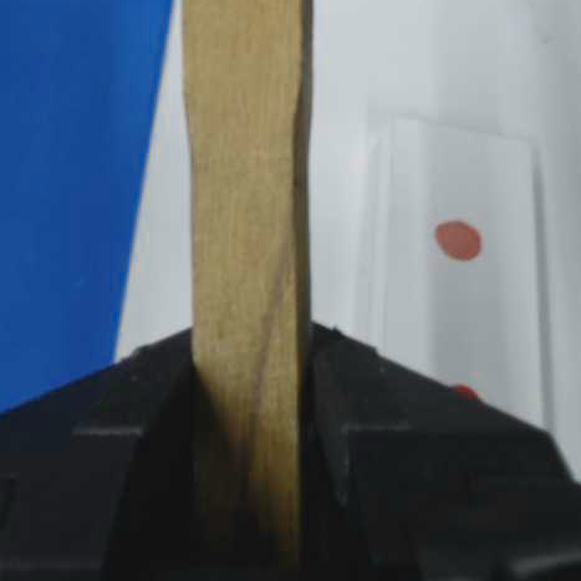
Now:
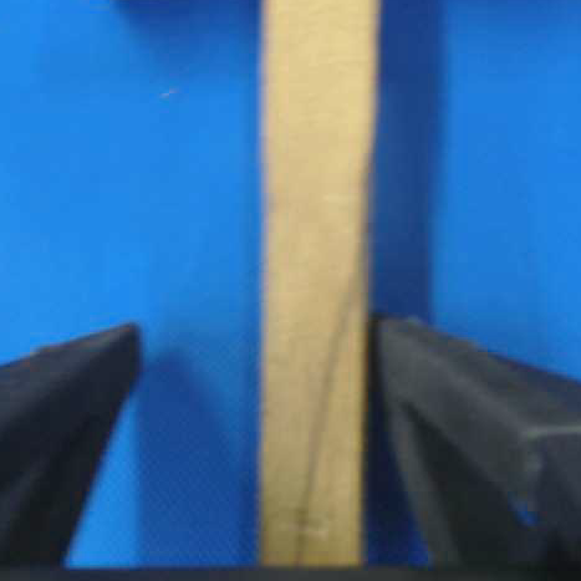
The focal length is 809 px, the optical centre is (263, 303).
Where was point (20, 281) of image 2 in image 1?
out of view
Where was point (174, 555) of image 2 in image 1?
out of view
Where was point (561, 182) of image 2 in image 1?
out of view
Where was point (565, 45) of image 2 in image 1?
out of view
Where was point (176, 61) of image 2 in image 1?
out of view
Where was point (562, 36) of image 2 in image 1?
out of view
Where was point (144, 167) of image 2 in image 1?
out of view
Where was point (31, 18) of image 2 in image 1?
out of view
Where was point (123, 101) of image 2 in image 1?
out of view
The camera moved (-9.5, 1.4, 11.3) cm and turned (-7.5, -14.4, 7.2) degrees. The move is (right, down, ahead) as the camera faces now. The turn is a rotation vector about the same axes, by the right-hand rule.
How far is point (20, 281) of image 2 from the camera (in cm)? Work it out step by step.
Same point in image 1: out of view, so can't triangulate
Depth ≈ 17.2 cm
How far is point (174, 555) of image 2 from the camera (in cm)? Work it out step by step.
Same point in image 1: out of view, so can't triangulate
Depth ≈ 15.5 cm
